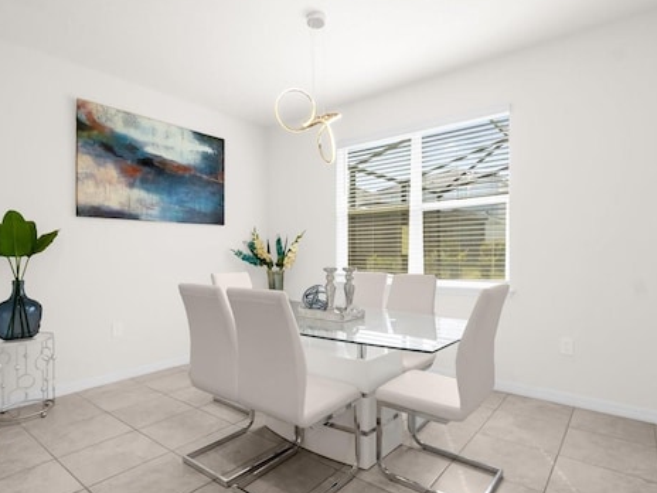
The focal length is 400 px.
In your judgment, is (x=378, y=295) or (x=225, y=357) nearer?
(x=225, y=357)

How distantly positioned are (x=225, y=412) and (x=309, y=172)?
9.37 feet

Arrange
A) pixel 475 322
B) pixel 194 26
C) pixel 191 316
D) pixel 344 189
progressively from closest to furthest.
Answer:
pixel 475 322 → pixel 191 316 → pixel 194 26 → pixel 344 189

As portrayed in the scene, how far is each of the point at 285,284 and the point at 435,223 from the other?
2.08 metres

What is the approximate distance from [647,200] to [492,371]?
70.2 inches

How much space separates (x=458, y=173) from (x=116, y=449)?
3.37 metres

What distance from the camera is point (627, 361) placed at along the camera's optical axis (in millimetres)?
2727

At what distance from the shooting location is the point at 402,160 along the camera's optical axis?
4058 mm

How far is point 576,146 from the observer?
2.96 meters

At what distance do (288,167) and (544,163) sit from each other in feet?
9.44

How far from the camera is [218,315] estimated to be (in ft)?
6.47

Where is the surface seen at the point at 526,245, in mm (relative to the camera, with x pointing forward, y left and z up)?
(3181, -1594, 2)

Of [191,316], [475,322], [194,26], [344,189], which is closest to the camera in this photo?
[475,322]

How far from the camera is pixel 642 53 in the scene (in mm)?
2724

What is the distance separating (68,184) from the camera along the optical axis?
339cm

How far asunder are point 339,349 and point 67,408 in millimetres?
2181

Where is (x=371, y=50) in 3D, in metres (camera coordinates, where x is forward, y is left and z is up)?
(3.23, -0.35, 1.57)

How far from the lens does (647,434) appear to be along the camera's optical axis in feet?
8.05

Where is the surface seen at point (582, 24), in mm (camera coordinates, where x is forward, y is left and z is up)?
(2877, -1827, 1588)

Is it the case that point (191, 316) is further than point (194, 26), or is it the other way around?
point (194, 26)

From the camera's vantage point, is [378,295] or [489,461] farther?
[378,295]

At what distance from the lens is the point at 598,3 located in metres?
2.63

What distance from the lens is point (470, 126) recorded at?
11.8ft
